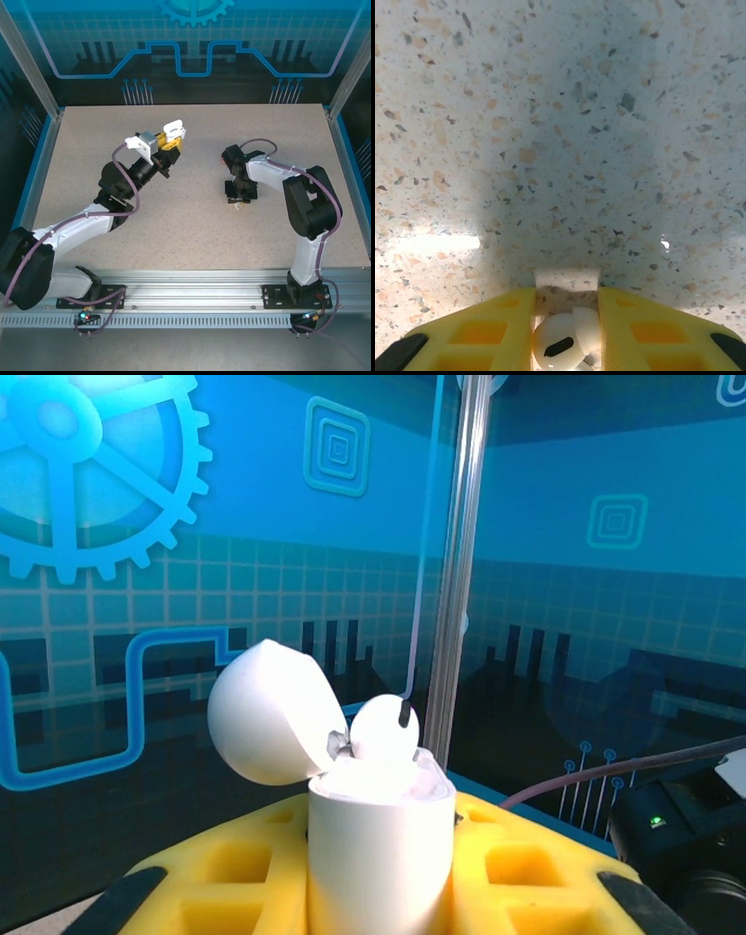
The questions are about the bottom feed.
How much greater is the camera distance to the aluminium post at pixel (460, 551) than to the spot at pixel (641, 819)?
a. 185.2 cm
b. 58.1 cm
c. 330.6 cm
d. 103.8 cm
b

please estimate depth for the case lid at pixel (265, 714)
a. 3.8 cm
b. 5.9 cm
b

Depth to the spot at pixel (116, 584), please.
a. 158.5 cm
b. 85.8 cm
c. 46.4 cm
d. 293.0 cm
c

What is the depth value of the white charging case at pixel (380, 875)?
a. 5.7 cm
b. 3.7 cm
a

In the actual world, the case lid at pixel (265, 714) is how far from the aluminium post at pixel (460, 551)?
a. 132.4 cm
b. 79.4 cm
b

